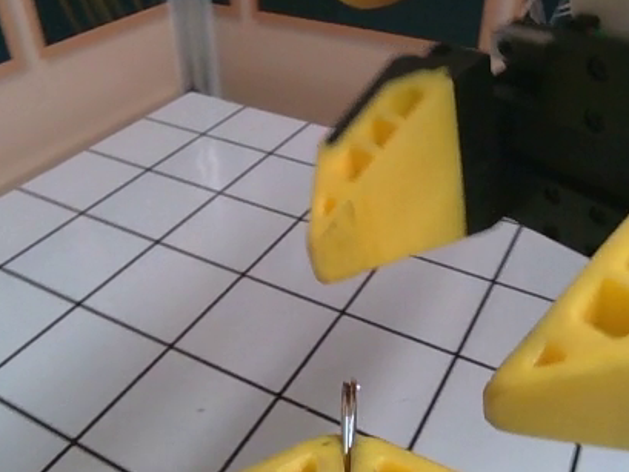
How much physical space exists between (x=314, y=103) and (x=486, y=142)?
2.256 ft

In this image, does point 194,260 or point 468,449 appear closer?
point 468,449

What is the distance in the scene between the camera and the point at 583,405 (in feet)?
0.370

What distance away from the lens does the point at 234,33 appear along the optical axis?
867mm

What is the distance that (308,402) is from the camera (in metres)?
0.434

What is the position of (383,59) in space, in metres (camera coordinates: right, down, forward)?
(0.088, -0.224, 0.773)

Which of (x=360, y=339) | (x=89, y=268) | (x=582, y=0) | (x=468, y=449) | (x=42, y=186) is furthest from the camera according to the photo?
(x=42, y=186)

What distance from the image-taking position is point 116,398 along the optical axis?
43.8cm

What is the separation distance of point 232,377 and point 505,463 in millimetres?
201

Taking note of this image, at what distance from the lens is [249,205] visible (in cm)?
63.8

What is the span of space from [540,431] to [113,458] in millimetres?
348

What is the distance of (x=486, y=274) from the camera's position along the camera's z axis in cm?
54.6

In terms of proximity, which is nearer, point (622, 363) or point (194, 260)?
point (622, 363)

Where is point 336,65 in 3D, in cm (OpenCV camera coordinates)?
(2.9, -22.5, 80.8)

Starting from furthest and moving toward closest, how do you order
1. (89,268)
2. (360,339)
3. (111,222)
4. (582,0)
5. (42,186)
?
(42,186), (111,222), (89,268), (360,339), (582,0)

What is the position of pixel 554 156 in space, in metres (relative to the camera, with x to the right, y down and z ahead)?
(0.071, -0.024, 0.177)

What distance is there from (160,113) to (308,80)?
203 millimetres

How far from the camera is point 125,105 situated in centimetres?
83.4

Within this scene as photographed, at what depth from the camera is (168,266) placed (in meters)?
0.559

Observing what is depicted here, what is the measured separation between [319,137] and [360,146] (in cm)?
60.1

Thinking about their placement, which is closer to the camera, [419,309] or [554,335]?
[554,335]

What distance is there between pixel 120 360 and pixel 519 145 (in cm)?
37.2

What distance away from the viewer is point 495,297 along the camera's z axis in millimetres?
522
